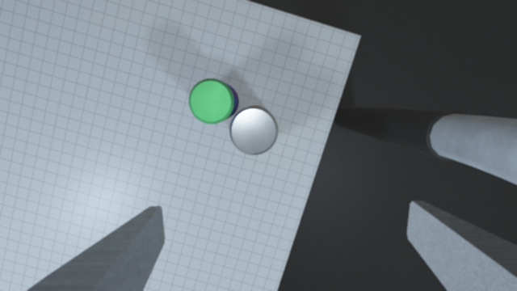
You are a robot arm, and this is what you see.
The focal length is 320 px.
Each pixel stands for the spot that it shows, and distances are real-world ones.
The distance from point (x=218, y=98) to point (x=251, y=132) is 7 cm.
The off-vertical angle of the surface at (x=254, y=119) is 90°.
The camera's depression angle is 82°.
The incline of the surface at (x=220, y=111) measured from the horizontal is 0°.
